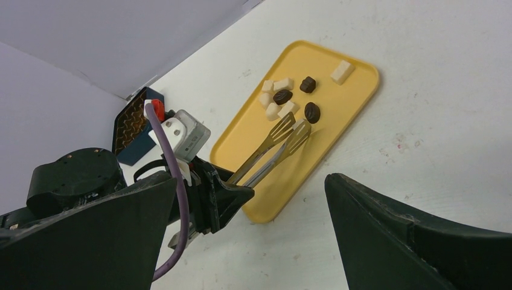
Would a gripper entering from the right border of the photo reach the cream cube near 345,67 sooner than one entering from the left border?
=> yes
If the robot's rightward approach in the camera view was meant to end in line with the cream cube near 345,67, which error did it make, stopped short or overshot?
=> stopped short
